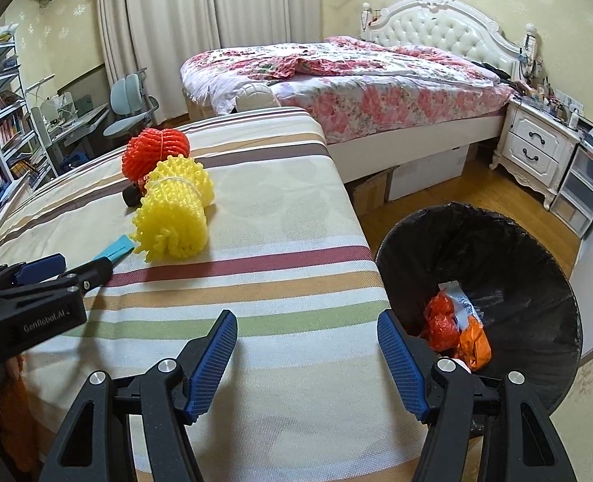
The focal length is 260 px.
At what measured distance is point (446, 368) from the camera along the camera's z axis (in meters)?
0.07

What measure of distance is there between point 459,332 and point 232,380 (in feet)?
0.91

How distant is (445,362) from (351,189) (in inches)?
36.67

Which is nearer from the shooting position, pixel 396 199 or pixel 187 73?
pixel 396 199

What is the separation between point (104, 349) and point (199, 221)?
10.2 centimetres

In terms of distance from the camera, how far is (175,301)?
13.6 centimetres

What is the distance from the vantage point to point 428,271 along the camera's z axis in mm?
313

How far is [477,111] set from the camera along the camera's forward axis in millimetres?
945

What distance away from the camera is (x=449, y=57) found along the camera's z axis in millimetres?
1146

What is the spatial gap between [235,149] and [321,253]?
0.17 metres

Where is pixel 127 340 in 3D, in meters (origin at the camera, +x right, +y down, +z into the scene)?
(-0.099, 0.056, 0.118)

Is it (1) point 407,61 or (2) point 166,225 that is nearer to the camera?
(2) point 166,225

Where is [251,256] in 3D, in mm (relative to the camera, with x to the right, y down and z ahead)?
(-28, 9, 158)

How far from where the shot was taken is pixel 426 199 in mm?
1154

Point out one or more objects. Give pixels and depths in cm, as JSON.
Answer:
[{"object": "striped tablecloth", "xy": [265, 398], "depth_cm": 9.9}, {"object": "black-lined trash bin", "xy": [516, 248], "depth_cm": 24.6}]

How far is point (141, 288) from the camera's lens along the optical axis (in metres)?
0.14

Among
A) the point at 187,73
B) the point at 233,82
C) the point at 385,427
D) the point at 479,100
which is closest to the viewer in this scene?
the point at 385,427

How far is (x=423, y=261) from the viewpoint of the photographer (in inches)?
11.90
